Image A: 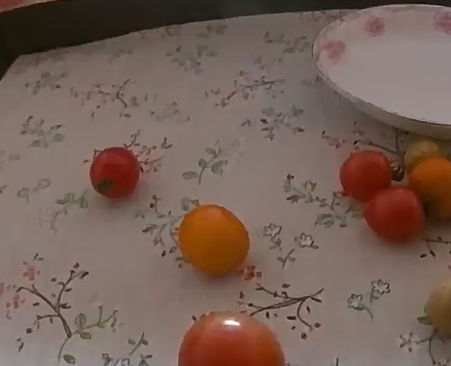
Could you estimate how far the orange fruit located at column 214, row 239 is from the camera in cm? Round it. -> 24
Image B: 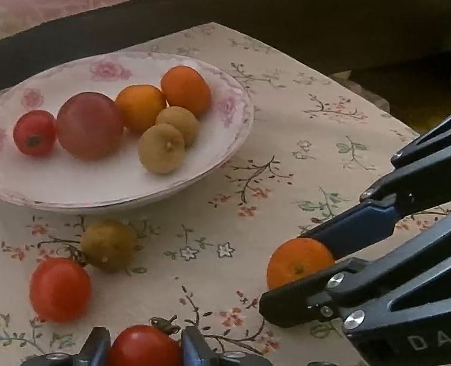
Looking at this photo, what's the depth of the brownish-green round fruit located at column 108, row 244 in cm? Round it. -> 18
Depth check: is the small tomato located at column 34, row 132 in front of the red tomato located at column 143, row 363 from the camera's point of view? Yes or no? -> No
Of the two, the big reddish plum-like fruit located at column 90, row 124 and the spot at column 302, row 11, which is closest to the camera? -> big reddish plum-like fruit located at column 90, row 124
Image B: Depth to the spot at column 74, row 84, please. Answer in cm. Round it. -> 30
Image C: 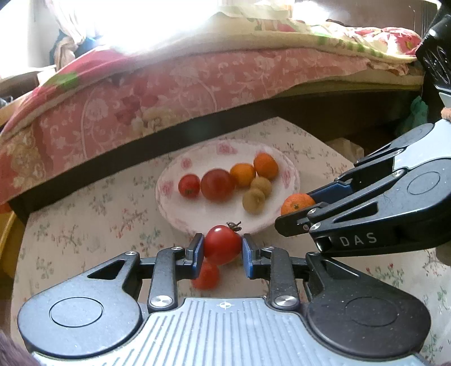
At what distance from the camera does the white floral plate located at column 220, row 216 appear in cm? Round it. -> 25
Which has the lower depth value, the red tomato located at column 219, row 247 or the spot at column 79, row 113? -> red tomato located at column 219, row 247
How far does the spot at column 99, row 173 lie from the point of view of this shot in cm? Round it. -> 33
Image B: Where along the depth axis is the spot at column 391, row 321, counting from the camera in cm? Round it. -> 9
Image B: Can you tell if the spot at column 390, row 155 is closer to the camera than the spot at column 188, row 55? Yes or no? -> Yes
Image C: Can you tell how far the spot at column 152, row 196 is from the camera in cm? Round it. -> 30
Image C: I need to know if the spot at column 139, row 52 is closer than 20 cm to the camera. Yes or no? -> No
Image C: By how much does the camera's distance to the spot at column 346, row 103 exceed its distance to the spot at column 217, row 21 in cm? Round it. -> 16
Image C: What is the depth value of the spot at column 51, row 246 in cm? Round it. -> 23
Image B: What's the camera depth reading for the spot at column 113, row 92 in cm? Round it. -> 30
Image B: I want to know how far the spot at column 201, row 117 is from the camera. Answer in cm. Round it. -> 28
